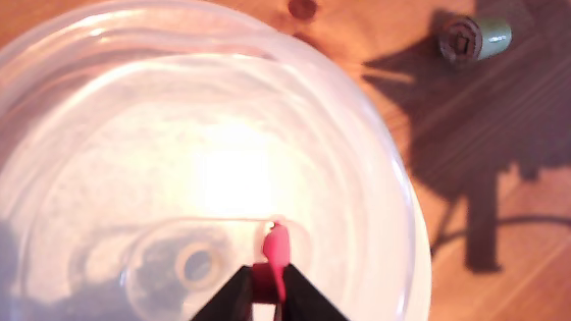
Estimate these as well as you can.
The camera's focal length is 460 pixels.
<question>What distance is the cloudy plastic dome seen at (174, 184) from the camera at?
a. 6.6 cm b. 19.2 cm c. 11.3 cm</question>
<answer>b. 19.2 cm</answer>
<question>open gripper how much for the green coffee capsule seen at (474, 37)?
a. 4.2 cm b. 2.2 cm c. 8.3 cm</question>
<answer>b. 2.2 cm</answer>
